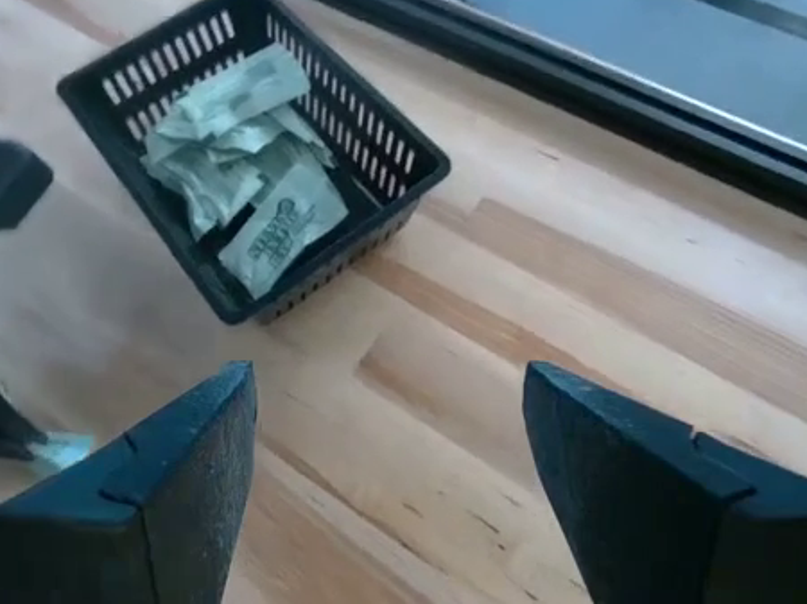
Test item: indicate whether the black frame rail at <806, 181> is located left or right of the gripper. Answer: right
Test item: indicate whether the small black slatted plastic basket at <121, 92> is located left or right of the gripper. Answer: left
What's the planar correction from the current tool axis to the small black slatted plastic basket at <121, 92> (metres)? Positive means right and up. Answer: [-0.122, 0.043]
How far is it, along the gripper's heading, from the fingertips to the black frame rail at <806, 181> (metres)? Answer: 0.174
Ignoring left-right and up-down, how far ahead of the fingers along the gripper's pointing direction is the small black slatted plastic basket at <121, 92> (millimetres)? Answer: 208
